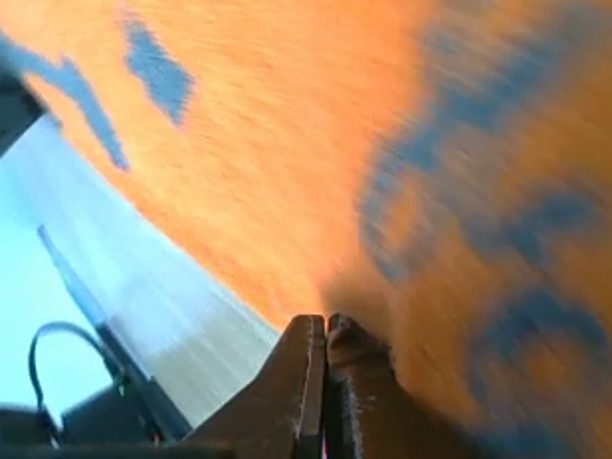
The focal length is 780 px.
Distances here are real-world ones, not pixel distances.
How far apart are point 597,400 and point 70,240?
538 millimetres

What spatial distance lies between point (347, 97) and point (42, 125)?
0.33 metres

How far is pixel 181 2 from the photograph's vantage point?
150mm

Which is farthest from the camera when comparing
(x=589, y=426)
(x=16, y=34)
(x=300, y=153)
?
(x=16, y=34)

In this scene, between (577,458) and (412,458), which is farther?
(577,458)

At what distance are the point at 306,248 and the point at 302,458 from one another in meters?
0.07

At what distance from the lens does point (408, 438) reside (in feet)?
0.28

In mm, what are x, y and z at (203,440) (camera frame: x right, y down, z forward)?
(-11, 23, 86)

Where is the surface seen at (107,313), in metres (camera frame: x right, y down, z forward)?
(-0.155, 0.066, 0.617)

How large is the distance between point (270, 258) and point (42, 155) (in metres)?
0.34

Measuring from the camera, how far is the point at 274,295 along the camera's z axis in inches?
7.06

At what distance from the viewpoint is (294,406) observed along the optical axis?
0.316 feet

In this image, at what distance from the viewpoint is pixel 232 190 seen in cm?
17.5

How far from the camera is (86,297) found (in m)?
0.73

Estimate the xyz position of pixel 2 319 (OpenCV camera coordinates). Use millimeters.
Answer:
(-335, 100, 874)

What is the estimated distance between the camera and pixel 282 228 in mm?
158

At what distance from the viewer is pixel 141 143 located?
0.22 meters

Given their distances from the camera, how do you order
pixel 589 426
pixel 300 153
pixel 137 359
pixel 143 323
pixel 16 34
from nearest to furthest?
pixel 589 426 < pixel 300 153 < pixel 16 34 < pixel 143 323 < pixel 137 359

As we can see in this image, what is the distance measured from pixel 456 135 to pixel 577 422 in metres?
0.04

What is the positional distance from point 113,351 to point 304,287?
1.780 ft

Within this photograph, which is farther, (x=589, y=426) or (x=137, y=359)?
(x=137, y=359)

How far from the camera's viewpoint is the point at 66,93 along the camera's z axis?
0.906 feet

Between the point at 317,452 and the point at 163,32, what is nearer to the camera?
the point at 317,452
